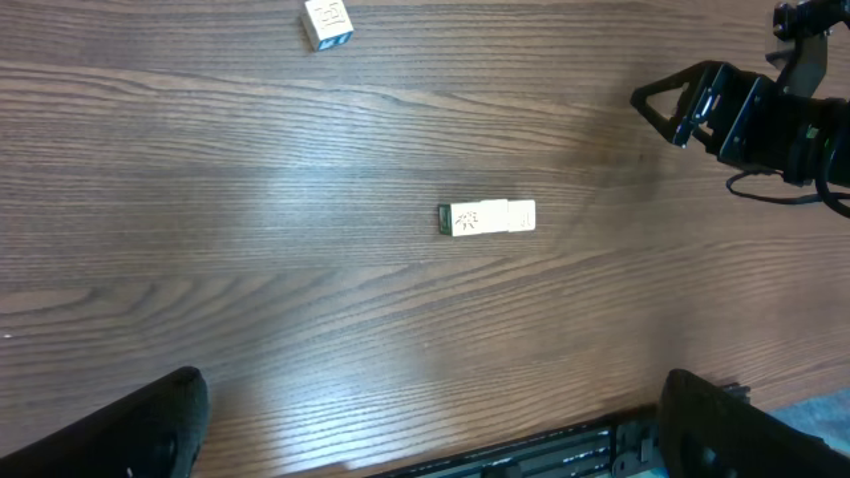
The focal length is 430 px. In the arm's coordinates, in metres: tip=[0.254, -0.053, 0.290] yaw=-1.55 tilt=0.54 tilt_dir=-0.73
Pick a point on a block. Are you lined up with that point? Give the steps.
Block: pixel (326, 20)
Spot straight below the gripper: (295, 254)
Offset right in the image ≈ 0.022 m
Offset up in the image ≈ 0.187 m
Image right, in the arm's axes = (cos(yaw), sin(yaw)) = (cos(-1.55), sin(-1.55)) = (0.021, -1.000)
Image up, in the arm's axes = (-sin(yaw), cos(yaw)) = (1.000, 0.021)
Move = offset right · image right + offset up · image up = 0.022 · (0.021, -1.000) + 0.187 · (1.000, 0.021) = (0.187, -0.018) m
Goal = tip + move = (0.254, -0.053) + (0.187, -0.018) = (0.441, -0.071) m
Distance to move = √(0.187² + (-0.018)²) = 0.188 m
Lined up (within 0.02 m)? 0.188 ≥ 0.02, so no
